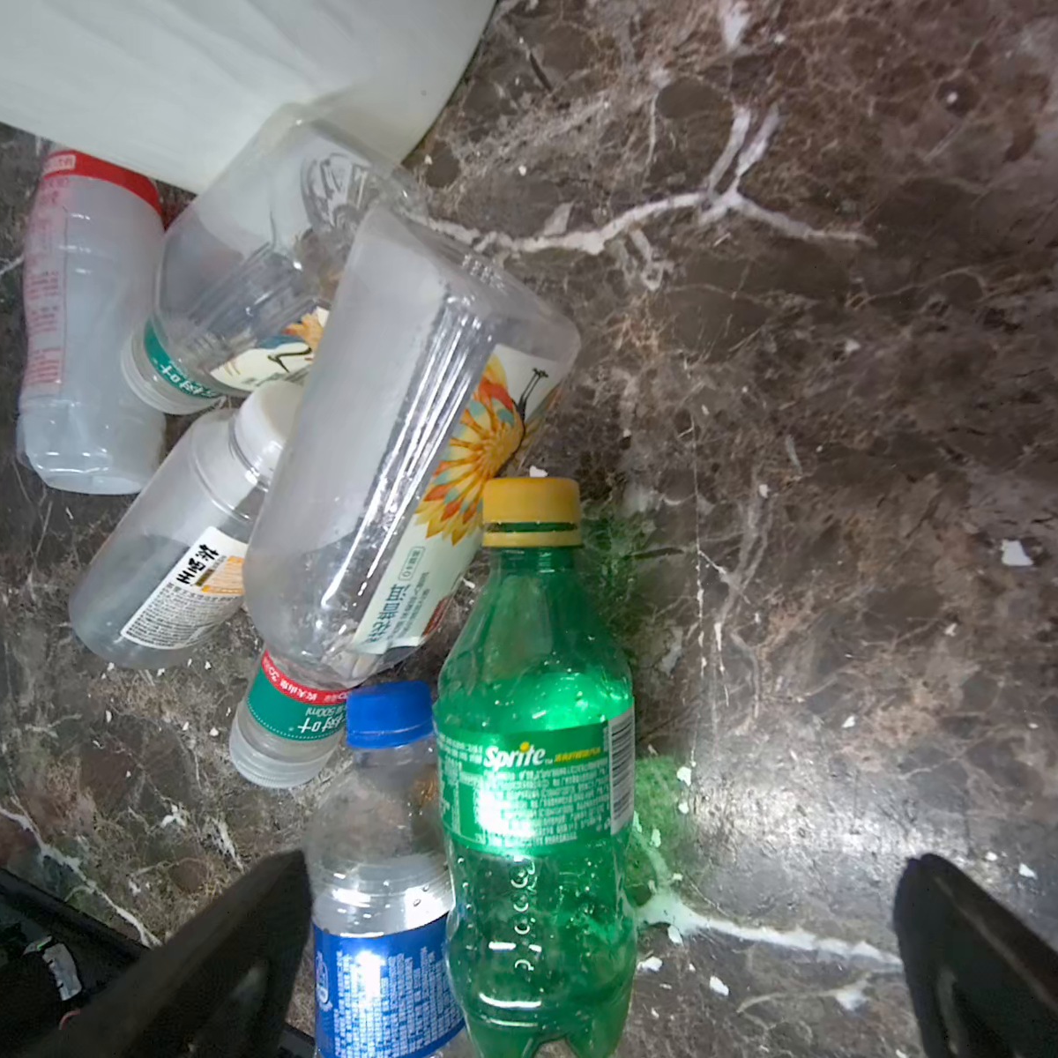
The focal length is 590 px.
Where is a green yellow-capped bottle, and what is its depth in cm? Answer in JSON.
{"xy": [538, 703], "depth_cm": 16.3}
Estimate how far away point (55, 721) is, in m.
0.40
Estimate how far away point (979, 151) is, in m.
0.16
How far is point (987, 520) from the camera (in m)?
0.16
